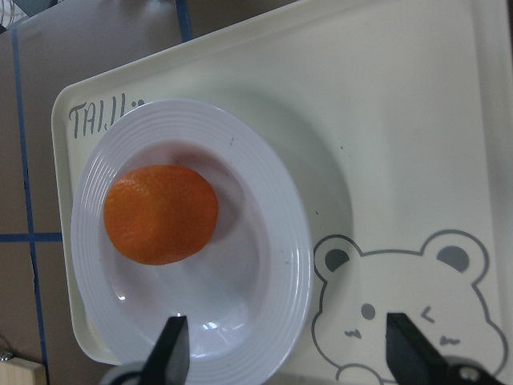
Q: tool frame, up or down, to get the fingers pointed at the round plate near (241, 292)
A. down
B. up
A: A. down
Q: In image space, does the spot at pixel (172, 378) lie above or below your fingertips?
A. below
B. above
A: A. below
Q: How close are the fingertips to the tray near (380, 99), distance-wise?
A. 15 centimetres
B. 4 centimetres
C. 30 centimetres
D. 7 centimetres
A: A. 15 centimetres
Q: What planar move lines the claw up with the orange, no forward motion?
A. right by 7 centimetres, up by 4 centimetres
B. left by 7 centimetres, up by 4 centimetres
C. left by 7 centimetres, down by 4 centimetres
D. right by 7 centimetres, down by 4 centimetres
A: B. left by 7 centimetres, up by 4 centimetres
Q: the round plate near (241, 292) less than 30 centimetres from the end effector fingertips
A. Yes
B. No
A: A. Yes
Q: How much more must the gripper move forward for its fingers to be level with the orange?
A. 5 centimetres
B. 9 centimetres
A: B. 9 centimetres
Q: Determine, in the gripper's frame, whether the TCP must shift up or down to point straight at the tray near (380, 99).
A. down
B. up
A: B. up
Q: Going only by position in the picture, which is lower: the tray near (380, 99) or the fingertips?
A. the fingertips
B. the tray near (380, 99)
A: A. the fingertips
